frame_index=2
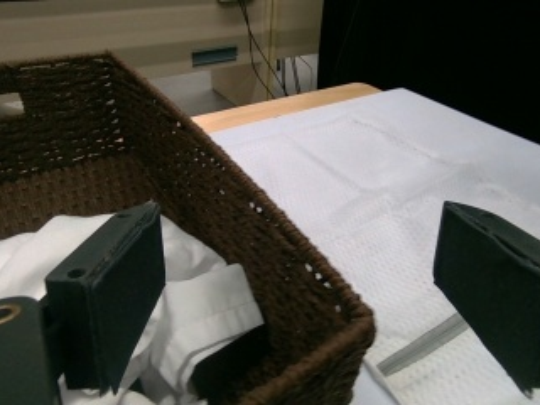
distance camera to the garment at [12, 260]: 8 inches.
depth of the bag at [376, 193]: 16 inches.
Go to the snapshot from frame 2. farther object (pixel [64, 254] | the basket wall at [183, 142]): The basket wall at [183, 142].
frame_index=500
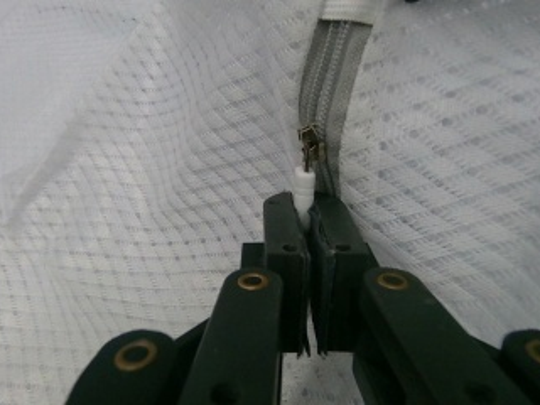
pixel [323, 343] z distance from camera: 3 inches.
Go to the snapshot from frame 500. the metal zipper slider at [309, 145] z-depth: 4 inches.
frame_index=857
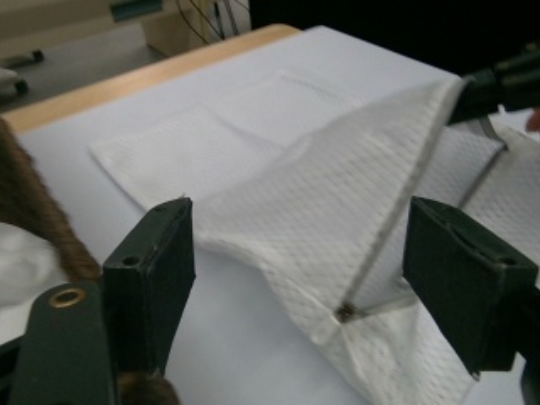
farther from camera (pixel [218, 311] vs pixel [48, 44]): Pixel [48, 44].
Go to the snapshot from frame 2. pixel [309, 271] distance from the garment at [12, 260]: 7 inches.
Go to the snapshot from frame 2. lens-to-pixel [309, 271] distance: 6 inches.
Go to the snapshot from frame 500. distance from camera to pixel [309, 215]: 4 inches.
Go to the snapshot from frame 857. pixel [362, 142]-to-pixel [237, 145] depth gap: 5 inches.
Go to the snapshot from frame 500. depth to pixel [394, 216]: 4 inches.
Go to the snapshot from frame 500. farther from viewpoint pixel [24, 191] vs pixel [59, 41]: Pixel [59, 41].
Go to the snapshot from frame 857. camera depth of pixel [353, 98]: 17 inches.
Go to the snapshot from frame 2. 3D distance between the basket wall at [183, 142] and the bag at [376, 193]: 9 inches.
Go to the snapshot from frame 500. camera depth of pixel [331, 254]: 3 inches.
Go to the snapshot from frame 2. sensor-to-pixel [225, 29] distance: 59 inches.
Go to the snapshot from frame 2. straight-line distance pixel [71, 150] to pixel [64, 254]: 9 inches.
